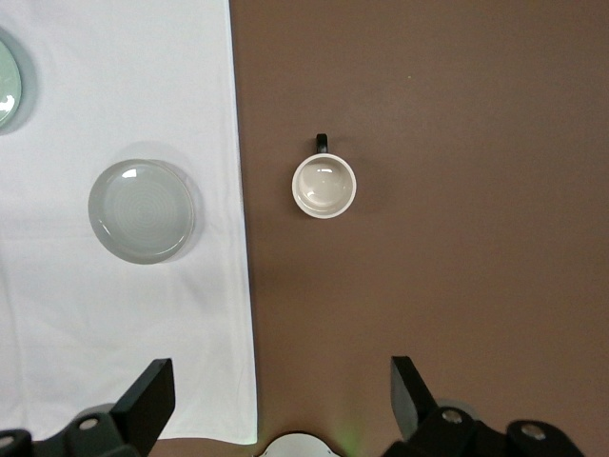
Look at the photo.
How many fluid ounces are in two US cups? 16 fluid ounces
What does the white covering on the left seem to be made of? Woven fabric
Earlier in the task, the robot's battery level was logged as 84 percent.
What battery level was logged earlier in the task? 84 percent
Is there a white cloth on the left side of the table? Yes, a white cloth covers the left side.
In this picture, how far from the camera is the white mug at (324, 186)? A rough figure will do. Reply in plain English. The camera is 0.63 metres from the white mug at (324, 186).
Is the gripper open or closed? The gripper is open, with its two black fingers spread wide apart.
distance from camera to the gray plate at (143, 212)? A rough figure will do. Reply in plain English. Maybe 0.65 metres.
